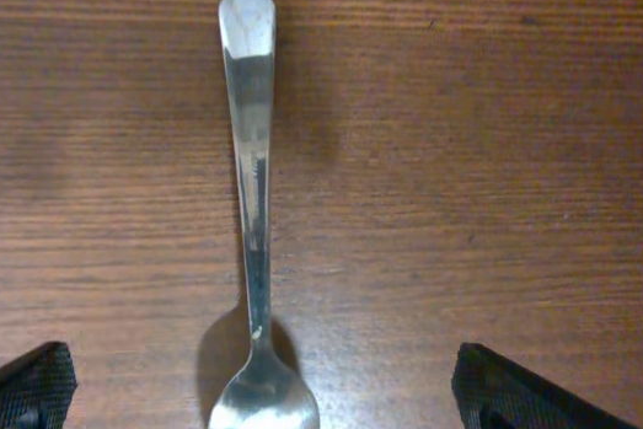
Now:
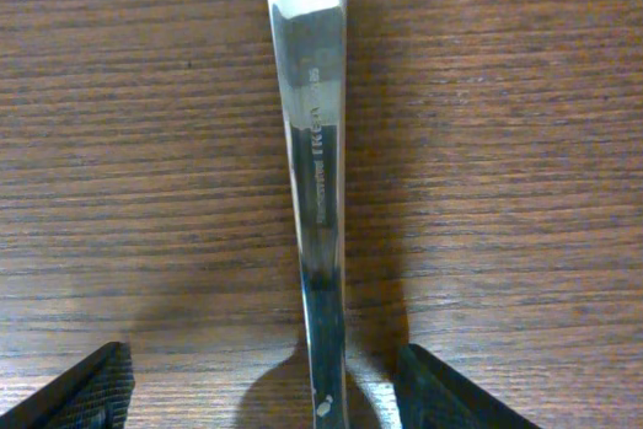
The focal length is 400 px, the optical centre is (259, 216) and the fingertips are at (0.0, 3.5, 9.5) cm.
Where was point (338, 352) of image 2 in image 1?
[265, 296]
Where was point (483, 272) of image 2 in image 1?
[357, 251]
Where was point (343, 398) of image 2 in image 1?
[269, 327]
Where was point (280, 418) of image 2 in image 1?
[230, 349]
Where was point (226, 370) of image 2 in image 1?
[193, 316]
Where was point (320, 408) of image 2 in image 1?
[254, 334]
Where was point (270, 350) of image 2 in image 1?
[223, 301]
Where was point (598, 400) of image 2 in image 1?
[425, 332]
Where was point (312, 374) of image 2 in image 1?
[250, 313]
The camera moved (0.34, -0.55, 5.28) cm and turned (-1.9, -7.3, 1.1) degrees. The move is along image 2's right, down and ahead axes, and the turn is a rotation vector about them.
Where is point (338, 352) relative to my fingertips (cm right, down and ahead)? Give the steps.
Same point in image 1: (265, 296)
Lens distortion: small
Corrected for the turn = (265, 296) rotated by (1.9, 7.3, -1.1) degrees = (318, 282)
Disparity in y = 282 − 352 = -70 px
Pixels from centre = 282 − 216 = 66 px
Depth = (focal length × move down − pixels from centre × move ahead) / disparity = (400 × (-0.55) − 66 × 5.28) / (-70) = (-220 − 348.48) / (-70) = -568.48 / (-70) = 8.1 cm
Right of the camera = (x − centre x) × depth / focal length = (338 − 259) × 8.1 / 400 = 1.6 cm
Down from the camera = (y − centre y) × depth / focal length = (352 − 216) × 8.1 / 400 = 2.8 cm
Offset = (right, down, depth) − fingertips = (1.6, 2.8, 8.1) − (0.0, 3.5, 9.5) = (1.6, -0.7, -1.4) cm
Is that point where the fingertips would close? maybe
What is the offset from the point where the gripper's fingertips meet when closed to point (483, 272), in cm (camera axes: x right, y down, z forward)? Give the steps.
Same point in image 1: (357, 251)
Lens distortion: small
Corrected for the turn = (357, 251) rotated by (1.9, 7.3, -1.1) degrees = (413, 236)
Disparity in x = 413 − 483 = -70 px
Pixels from centre = 413 − 259 = 154 px
Depth = (focal length × move right − pixels from centre × move ahead) / disparity = (400 × 0.34 − 154 × 5.28) / (-70) = (136 − 813.12) / (-70) = -677.12 / (-70) = 9.7 cm
Right of the camera = (x − centre x) × depth / focal length = (483 − 259) × 9.7 / 400 = 5.4 cm
Down from the camera = (y − centre y) × depth / focal length = (272 − 216) × 9.7 / 400 = 1.4 cm
Offset = (right, down, depth) − fingertips = (5.4, 1.4, 9.7) − (0.0, 3.5, 9.5) = (5.4, -2.1, 0.2) cm
Is that point where the fingertips would close? no
